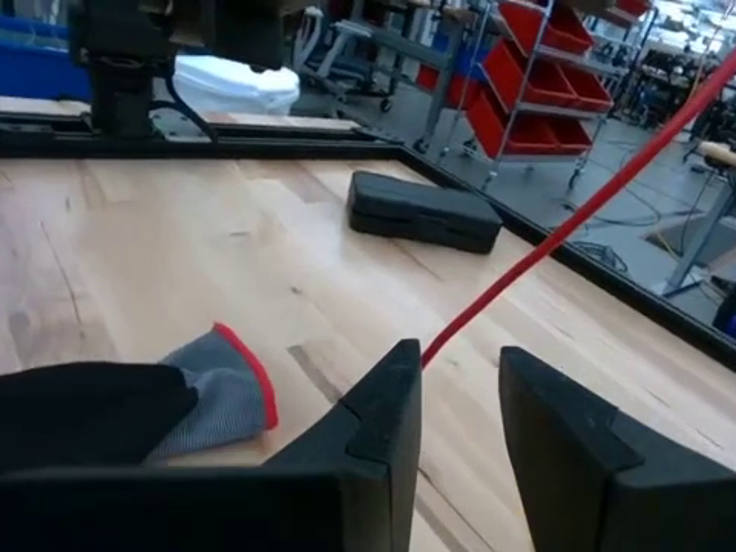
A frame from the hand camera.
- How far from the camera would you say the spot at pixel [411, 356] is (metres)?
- approx. 0.10 m
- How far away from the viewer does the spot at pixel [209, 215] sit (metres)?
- approx. 0.47 m
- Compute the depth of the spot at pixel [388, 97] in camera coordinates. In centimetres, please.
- approx. 416 cm
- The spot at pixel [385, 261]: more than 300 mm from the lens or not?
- yes
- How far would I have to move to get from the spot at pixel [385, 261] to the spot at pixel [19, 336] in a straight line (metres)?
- approx. 0.28 m
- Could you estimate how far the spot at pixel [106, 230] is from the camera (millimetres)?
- approx. 411 mm
